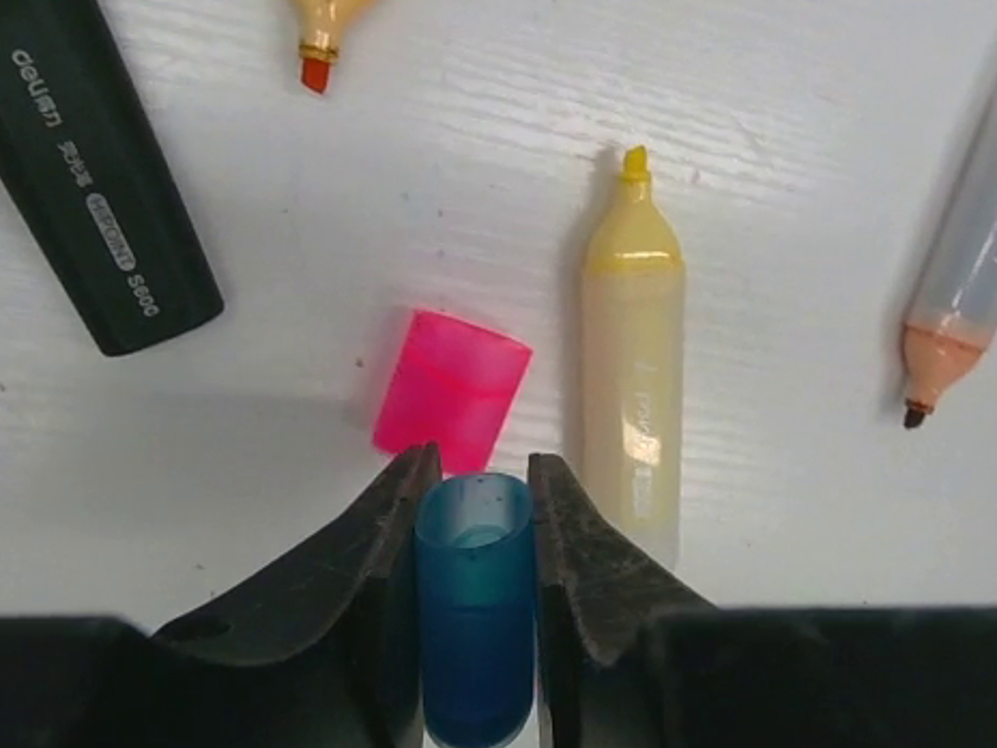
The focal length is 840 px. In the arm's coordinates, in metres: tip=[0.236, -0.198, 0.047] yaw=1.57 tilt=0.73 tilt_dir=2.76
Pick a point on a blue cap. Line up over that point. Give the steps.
Blue cap: pixel (475, 544)
Spot straight below the gripper: (446, 426)
Error right in the image: about -0.013 m, after correcting for the viewing angle (in raw pixels, the point is right of the landing spot)
Error up in the image: about 0.003 m
Image right, in the arm's axes = (cos(yaw), sin(yaw)) = (cos(1.57), sin(1.57)) = (0.001, 1.000)
Image up, in the arm's axes = (-sin(yaw), cos(yaw)) = (-1.000, 0.001)
Move = error right * image right + error up * image up = -0.013 * (0.001, 1.000) + 0.003 * (-1.000, 0.001) = (-0.003, -0.013) m
Target = tip + move = (0.236, -0.198) + (-0.003, -0.013) = (0.233, -0.211) m
Length of the move = sqrt((-0.003)^2 + (-0.013)^2) = 0.013 m
Lined up already (within 0.02 m)? 0.013 < 0.02, so yes
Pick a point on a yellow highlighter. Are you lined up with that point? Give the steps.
Yellow highlighter: pixel (632, 267)
Spot straight below the gripper: (446, 426)
Error right in the image: about 0.040 m
Error up in the image: about 0.031 m
Image right, in the arm's axes = (cos(yaw), sin(yaw)) = (cos(1.57), sin(1.57)) = (0.001, 1.000)
Image up, in the arm's axes = (-sin(yaw), cos(yaw)) = (-1.000, 0.001)
Move = error right * image right + error up * image up = 0.040 * (0.001, 1.000) + 0.031 * (-1.000, 0.001) = (-0.031, 0.040) m
Target = tip + move = (0.236, -0.198) + (-0.031, 0.040) = (0.205, -0.158) m
Length of the move = sqrt((-0.031)^2 + 0.040^2) = 0.051 m
Lined up (within 0.02 m)? 0.051 >= 0.02, so no
